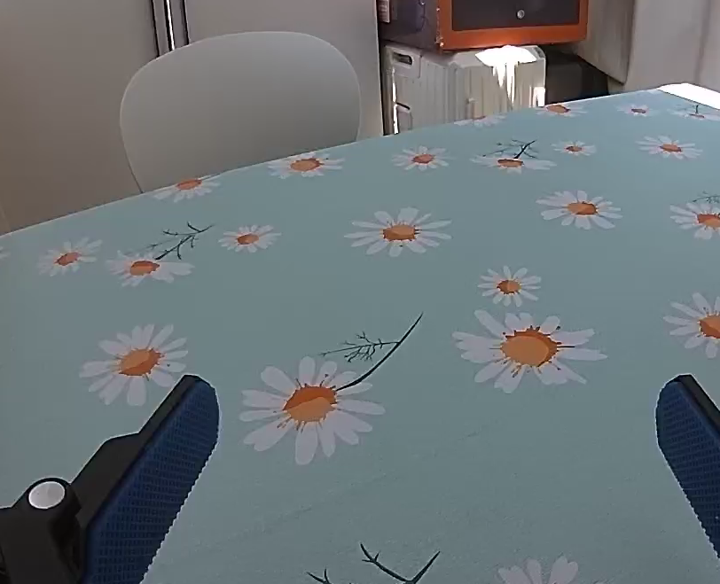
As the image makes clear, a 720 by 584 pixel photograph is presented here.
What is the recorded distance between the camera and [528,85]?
1125mm

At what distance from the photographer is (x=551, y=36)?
44.19 inches

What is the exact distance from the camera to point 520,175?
1.407 feet

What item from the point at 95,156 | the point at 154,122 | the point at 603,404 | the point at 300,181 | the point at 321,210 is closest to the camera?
the point at 603,404

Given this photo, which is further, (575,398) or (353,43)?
(353,43)

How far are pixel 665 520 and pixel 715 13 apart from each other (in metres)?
1.105

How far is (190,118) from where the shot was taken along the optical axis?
79.2cm

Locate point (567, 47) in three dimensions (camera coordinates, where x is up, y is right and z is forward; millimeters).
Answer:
(644, 541, 1269)

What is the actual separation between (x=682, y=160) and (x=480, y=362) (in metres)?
0.337

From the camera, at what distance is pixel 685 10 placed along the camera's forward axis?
910 millimetres

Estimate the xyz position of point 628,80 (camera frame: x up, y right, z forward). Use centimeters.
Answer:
(51.8, 65.7, 116.3)

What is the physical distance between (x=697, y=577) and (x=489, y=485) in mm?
86

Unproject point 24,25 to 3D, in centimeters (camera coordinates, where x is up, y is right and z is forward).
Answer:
(51.6, -72.5, 88.4)

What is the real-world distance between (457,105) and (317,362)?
0.958m

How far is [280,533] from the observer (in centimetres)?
18.6

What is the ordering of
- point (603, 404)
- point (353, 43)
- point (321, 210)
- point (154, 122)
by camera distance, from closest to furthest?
point (603, 404)
point (321, 210)
point (154, 122)
point (353, 43)

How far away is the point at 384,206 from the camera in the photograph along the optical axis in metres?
0.398

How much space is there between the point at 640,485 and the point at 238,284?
24.3 centimetres

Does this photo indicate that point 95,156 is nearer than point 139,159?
No

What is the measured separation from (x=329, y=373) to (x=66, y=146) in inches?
42.51

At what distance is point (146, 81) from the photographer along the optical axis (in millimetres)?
761

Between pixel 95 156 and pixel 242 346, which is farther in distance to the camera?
pixel 95 156

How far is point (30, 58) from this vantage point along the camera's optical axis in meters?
0.926
